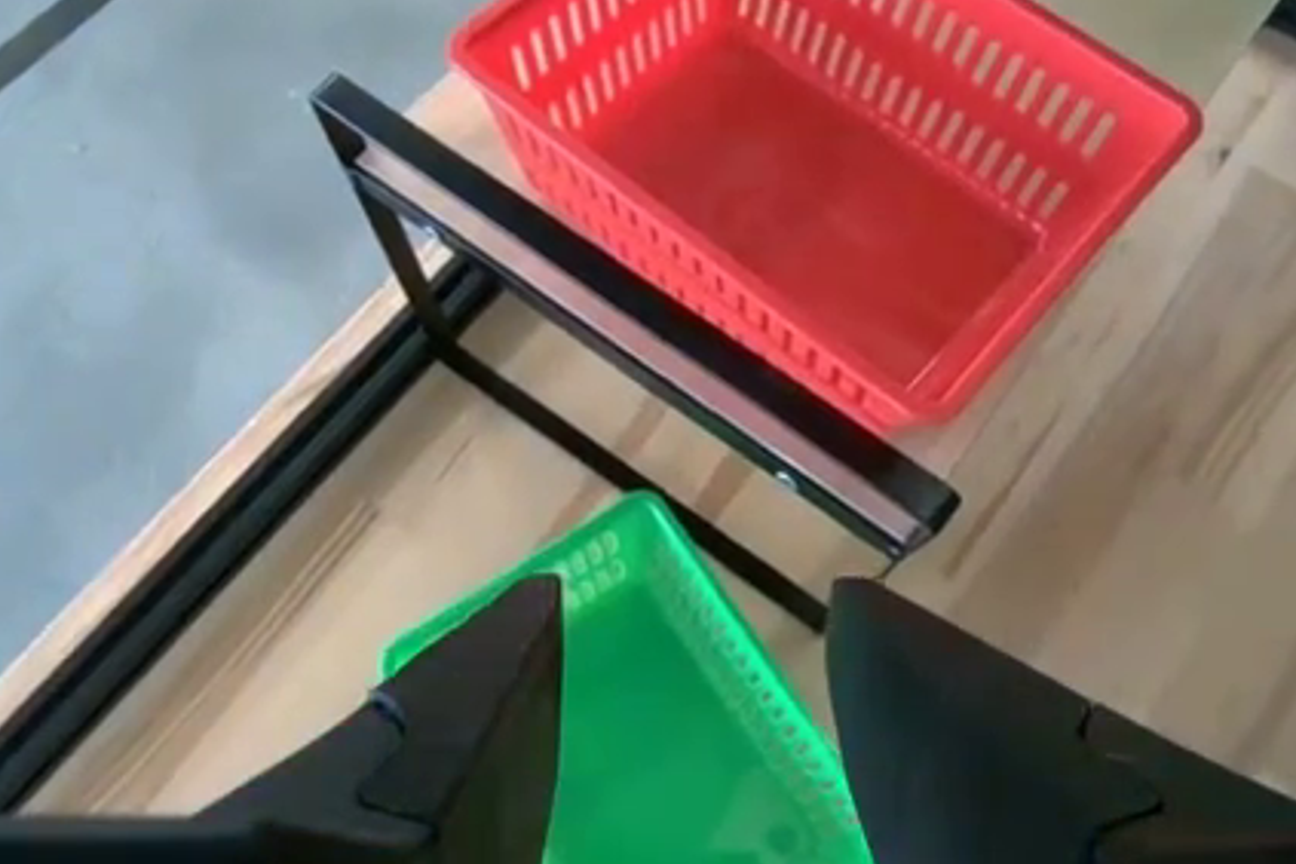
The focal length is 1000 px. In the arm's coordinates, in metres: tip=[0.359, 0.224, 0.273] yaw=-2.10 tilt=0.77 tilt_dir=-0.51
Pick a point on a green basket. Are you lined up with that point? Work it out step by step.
Green basket: pixel (663, 767)
Going straight down, the gripper lands at: (669, 820)
Error right in the image ≈ -0.003 m
Error up in the image ≈ 0.018 m
Image right, in the arm's axes = (cos(yaw), sin(yaw)) = (cos(-2.10), sin(-2.10)) = (-0.505, -0.863)
Image up, in the arm's axes = (-sin(yaw), cos(yaw)) = (0.863, -0.505)
Move = error right × image right + error up × image up = -0.003 × (-0.505, -0.863) + 0.018 × (0.863, -0.505) = (0.017, -0.007) m
Goal = tip + move = (0.359, 0.224) + (0.017, -0.007) = (0.376, 0.217) m
Length of the move = √(0.017² + (-0.007)²) = 0.018 m
Lined up (within 0.02 m)? 0.018 < 0.02, so yes
